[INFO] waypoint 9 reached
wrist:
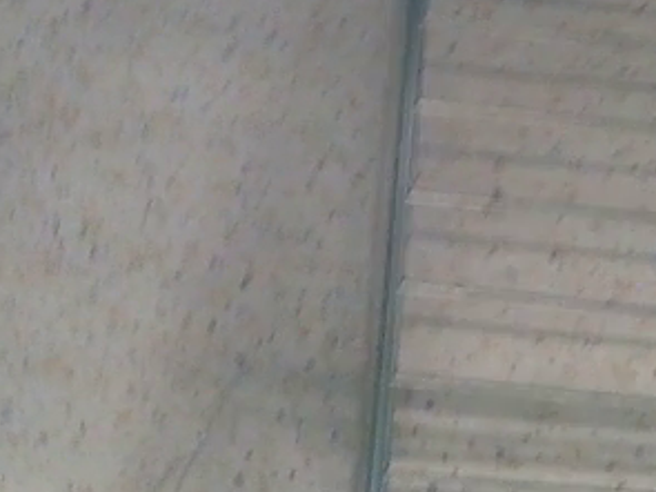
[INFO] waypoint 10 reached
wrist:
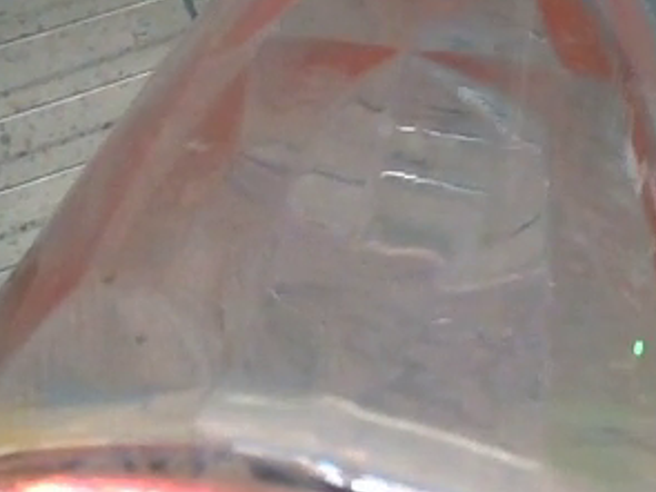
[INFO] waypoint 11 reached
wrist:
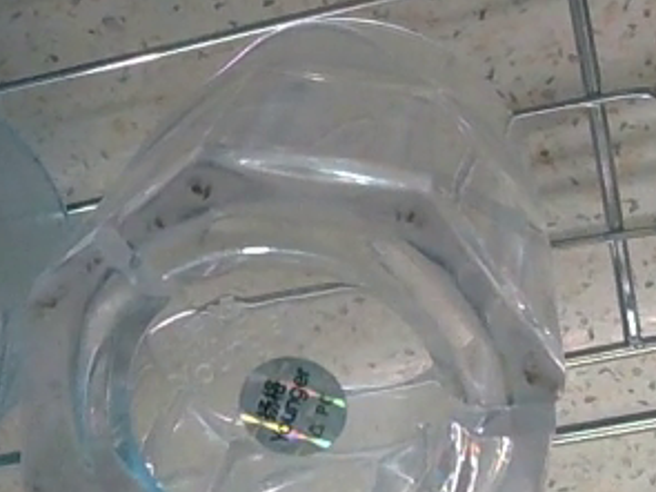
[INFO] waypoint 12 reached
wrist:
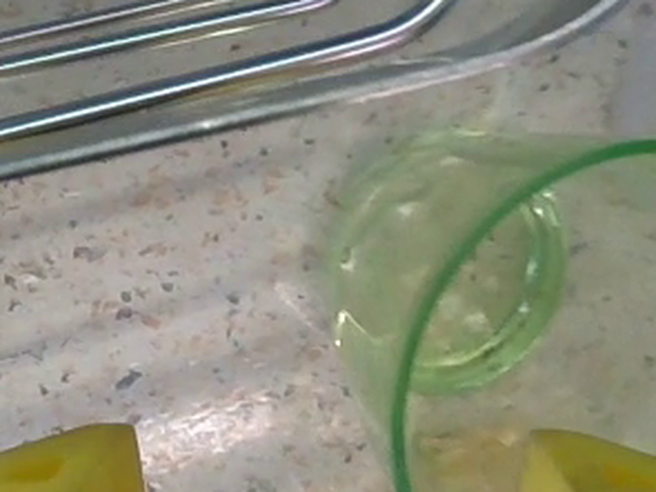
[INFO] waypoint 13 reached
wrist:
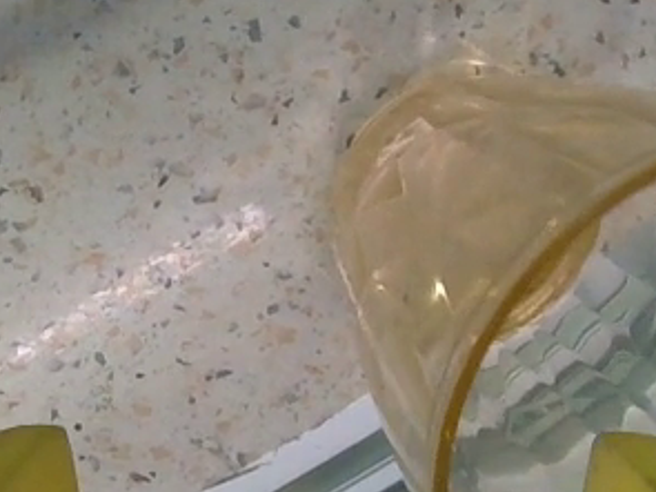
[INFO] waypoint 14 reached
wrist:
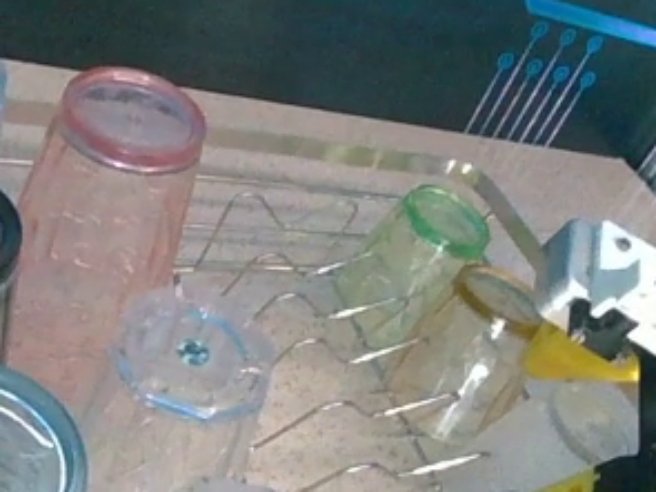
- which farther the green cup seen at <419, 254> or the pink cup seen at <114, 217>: the green cup
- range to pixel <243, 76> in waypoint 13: 6.0 inches
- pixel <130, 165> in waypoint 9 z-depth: 12.0 inches
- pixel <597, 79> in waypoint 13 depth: 6.7 inches
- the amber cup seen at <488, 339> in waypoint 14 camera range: 17.9 inches
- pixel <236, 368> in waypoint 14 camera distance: 13.4 inches
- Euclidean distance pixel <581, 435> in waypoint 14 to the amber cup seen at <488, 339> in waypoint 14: 6.8 inches
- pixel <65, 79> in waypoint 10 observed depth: 14.8 inches
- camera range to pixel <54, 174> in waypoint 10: 14.4 inches
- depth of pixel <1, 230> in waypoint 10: 14.1 inches
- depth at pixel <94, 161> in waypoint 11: 8.5 inches
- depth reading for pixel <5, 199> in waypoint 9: 11.9 inches
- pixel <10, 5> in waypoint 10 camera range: 14.8 inches
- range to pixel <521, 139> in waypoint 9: 12.3 inches
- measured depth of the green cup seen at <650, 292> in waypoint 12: 8.3 inches
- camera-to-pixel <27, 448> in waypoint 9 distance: 11.9 inches
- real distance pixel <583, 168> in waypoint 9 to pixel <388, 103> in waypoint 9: 3.0 inches
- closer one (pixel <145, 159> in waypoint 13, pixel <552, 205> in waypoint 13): pixel <552, 205> in waypoint 13
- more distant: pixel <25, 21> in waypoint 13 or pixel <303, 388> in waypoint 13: pixel <303, 388> in waypoint 13
